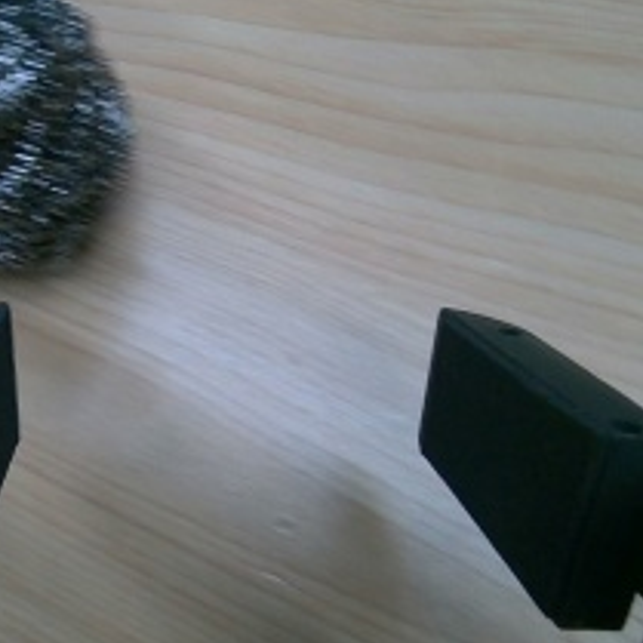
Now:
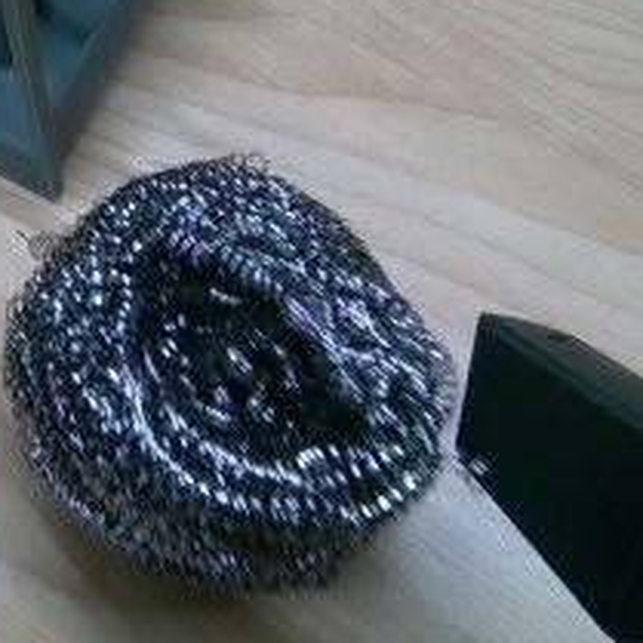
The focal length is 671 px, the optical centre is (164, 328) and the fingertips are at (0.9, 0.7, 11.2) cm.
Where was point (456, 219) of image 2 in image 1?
[194, 34]
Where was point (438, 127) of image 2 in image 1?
out of view
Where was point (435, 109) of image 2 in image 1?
out of view
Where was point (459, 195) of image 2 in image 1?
[195, 18]
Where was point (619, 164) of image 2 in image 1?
out of view
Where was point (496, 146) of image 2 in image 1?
out of view
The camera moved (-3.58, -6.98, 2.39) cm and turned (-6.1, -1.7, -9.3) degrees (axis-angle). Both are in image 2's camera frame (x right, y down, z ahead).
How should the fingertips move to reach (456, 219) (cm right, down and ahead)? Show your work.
Match in image 1: (194, 34)
Lens distortion: small
Without the rotation = (194, 34) rotated by (6.1, 1.7, 9.3) degrees = (272, -45)
Shift in y = -45 - 219 = -264 px
Pixels from centre = -45 - 328 = -373 px
Depth = (focal length * move down - pixels from centre * move ahead) / shift = (671 * (-6.98) - (-373) * 2.39) / (-264) = (-4683.58 - (-891.47)) / (-264) = -3792.11 / (-264) = 14.4 cm
Right of the camera = (x - centre x) * depth / focal length = (456 - 164) * 14.4 / 671 = 6.3 cm
Down from the camera = (y - centre y) * depth / focal length = (219 - 328) * 14.4 / 671 = -2.3 cm
From the fingertips = (right, down, depth) - fingertips = (6.3, -2.3, 14.4) - (0.9, 0.7, 11.2) = (5.4, -3.0, 3.2) cm
Would the fingertips close on that exact spot? no
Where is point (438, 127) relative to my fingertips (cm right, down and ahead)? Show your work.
Match in image 1: out of view, so can't triangulate
Depth ≈ 15.1 cm
Right of the camera = (x - centre x) * depth / focal length = (438 - 164) * 15.1 / 671 = 6.2 cm
Down from the camera = (y - centre y) * depth / focal length = (127 - 328) * 15.1 / 671 = -4.5 cm
From the fingertips = (right, down, depth) - fingertips = (6.2, -4.5, 15.1) - (0.9, 0.7, 11.2) = (5.3, -5.2, 3.9) cm
Would the fingertips close on that exact spot? no
